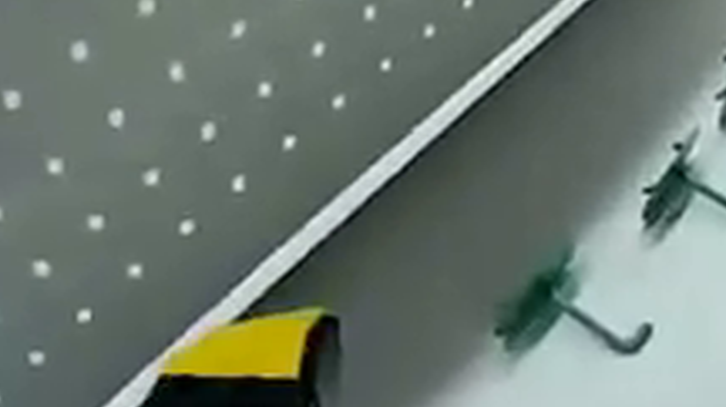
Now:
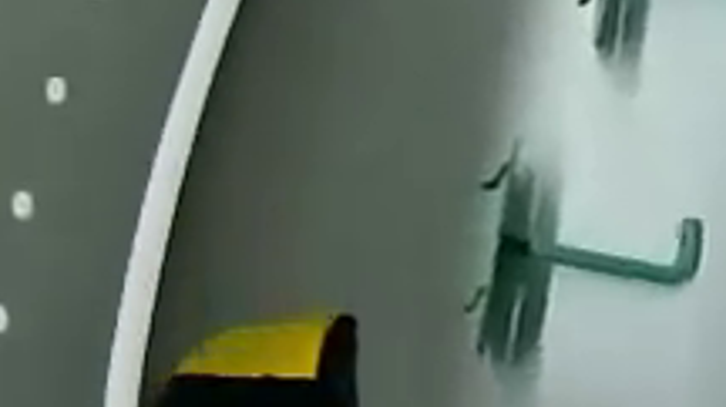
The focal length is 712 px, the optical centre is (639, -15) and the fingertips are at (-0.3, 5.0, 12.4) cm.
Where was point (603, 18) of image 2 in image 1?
[650, 205]
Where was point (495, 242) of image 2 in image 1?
[535, 279]
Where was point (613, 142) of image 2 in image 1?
[628, 273]
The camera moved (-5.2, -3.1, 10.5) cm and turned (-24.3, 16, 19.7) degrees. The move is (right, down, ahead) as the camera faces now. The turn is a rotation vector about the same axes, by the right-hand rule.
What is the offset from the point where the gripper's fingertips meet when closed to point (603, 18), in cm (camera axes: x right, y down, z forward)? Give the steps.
In image 1: (650, 205)
Lens distortion: small
Corrected for the turn = (650, 205) rotated by (24.3, -16, -19.7) degrees = (473, -80)
Shift in x = 473 - 603 = -130 px
Pixels from centre = 473 - 639 = -166 px
Depth = (focal length * move right - pixels from centre * move ahead) / shift = (712 * (-5.2) - (-166) * 10.5) / (-130) = (-3702.4 - (-1743)) / (-130) = -1959.4 / (-130) = 15.1 cm
Right of the camera = (x - centre x) * depth / focal length = (603 - 639) * 15.1 / 712 = -0.8 cm
Down from the camera = (y - centre y) * depth / focal length = (18 - (-15)) * 15.1 / 712 = 0.7 cm
Offset = (right, down, depth) - fingertips = (-0.8, 0.7, 15.1) - (-0.3, 5.0, 12.4) = (-0.5, -4.3, 2.7) cm
Would the fingertips close on that exact spot? no
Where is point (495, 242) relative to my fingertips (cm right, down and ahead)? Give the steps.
In image 1: (535, 279)
Lens distortion: too large to triangulate
Depth: about 13.4 cm
Right of the camera: about -2.9 cm
Down from the camera: about 5.1 cm
Offset = (right, down, depth) - fingertips = (-2.9, 5.1, 13.4) - (-0.3, 5.0, 12.4) = (-2.6, 0.1, 1.0) cm
Would the fingertips close on that exact spot? maybe
